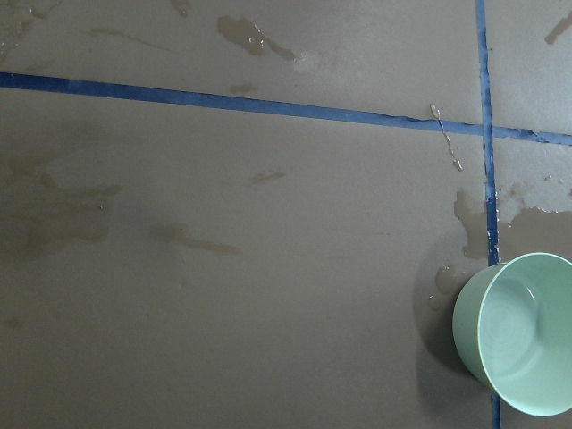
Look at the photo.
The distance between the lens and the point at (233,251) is 30 cm.
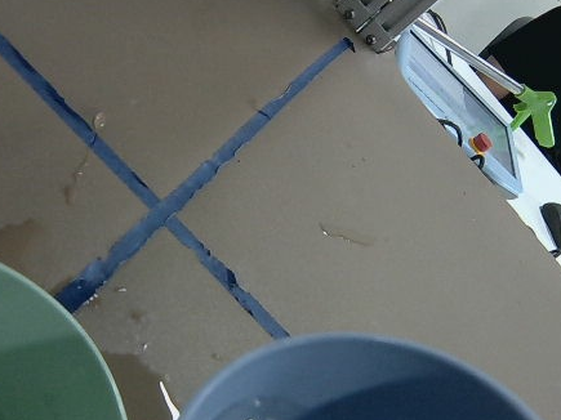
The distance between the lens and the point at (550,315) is 57 cm.
